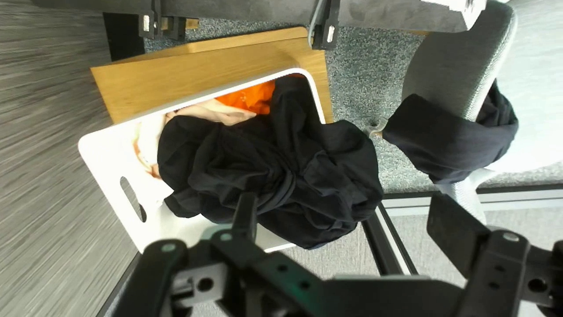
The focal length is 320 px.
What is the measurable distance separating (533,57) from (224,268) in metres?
0.657

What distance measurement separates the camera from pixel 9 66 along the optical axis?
2.132 feet

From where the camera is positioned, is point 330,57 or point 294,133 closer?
point 294,133

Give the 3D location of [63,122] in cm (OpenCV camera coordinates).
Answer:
(-54.6, -9.3, 80.2)

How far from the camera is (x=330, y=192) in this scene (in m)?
0.474

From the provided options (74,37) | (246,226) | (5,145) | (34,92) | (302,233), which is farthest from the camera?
(74,37)

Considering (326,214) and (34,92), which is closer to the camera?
(326,214)

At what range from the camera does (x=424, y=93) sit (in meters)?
0.657

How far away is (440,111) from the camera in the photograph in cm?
54.8

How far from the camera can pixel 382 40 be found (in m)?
1.224

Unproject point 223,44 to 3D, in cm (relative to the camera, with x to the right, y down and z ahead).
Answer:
(-13.7, -26.8, 74.5)

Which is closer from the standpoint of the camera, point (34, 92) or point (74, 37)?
point (34, 92)

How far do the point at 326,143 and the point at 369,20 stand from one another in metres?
0.181

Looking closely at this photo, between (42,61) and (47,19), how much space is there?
10.5 centimetres

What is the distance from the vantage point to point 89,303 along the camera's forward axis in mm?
915

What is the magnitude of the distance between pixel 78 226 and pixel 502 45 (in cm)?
100.9

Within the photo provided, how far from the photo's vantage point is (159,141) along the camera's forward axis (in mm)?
573

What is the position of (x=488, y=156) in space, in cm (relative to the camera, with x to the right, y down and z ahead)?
(31.9, -0.6, 50.3)

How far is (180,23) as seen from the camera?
0.502 m

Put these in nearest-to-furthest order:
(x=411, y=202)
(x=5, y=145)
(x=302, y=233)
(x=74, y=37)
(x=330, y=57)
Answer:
(x=302, y=233), (x=5, y=145), (x=74, y=37), (x=330, y=57), (x=411, y=202)

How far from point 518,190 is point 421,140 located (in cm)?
119.6

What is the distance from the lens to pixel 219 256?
10.8 cm

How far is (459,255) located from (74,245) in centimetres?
96.3
